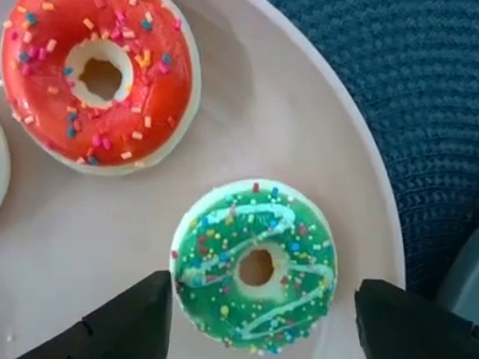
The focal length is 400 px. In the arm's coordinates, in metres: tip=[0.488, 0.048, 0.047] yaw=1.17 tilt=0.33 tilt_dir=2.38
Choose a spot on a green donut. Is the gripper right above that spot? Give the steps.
Green donut: at (255, 266)
Going straight down, the gripper lands at: (267, 289)
Gap right in the image ≈ -0.001 m
Gap up in the image ≈ 0.005 m
Image right, in the arm's axes = (cos(yaw), sin(yaw)) = (cos(1.17), sin(1.17)) = (0.390, 0.921)
Image up, in the arm's axes = (-sin(yaw), cos(yaw)) = (-0.921, 0.390)
Move = gap right * image right + gap up * image up = -0.001 * (0.390, 0.921) + 0.005 * (-0.921, 0.390) = (-0.005, 0.001) m
Goal = tip + move = (0.488, 0.048) + (-0.005, 0.001) = (0.483, 0.049) m
Length of the move = sqrt((-0.005)^2 + 0.001^2) = 0.005 m
Lined up (within 0.02 m)? 0.005 < 0.02, so yes
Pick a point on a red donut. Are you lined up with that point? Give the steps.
Red donut: at (98, 79)
Going straight down, the gripper lands at: (267, 289)
Gap right in the image ≈ -0.044 m
Gap up in the image ≈ 0.054 m
Image right, in the arm's axes = (cos(yaw), sin(yaw)) = (cos(1.17), sin(1.17)) = (0.390, 0.921)
Image up, in the arm's axes = (-sin(yaw), cos(yaw)) = (-0.921, 0.390)
Move = gap right * image right + gap up * image up = -0.044 * (0.390, 0.921) + 0.054 * (-0.921, 0.390) = (-0.067, -0.019) m
Goal = tip + move = (0.488, 0.048) + (-0.067, -0.019) = (0.421, 0.029) m
Length of the move = sqrt((-0.067)^2 + (-0.019)^2) = 0.070 m
Lined up (within 0.02 m)? 0.070 >= 0.02, so no
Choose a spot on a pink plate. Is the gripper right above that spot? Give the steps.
Pink plate: at (328, 157)
Going straight down, the gripper lands at: (267, 289)
Gap right in the image ≈ 0.018 m
Gap up in the image ≈ 0.037 m
Image right, in the arm's axes = (cos(yaw), sin(yaw)) = (cos(1.17), sin(1.17)) = (0.390, 0.921)
Image up, in the arm's axes = (-sin(yaw), cos(yaw)) = (-0.921, 0.390)
Move = gap right * image right + gap up * image up = 0.018 * (0.390, 0.921) + 0.037 * (-0.921, 0.390) = (-0.027, 0.031) m
Goal = tip + move = (0.488, 0.048) + (-0.027, 0.031) = (0.461, 0.079) m
Length of the move = sqrt((-0.027)^2 + 0.031^2) = 0.041 m
Lined up (within 0.02 m)? 0.041 >= 0.02, so no
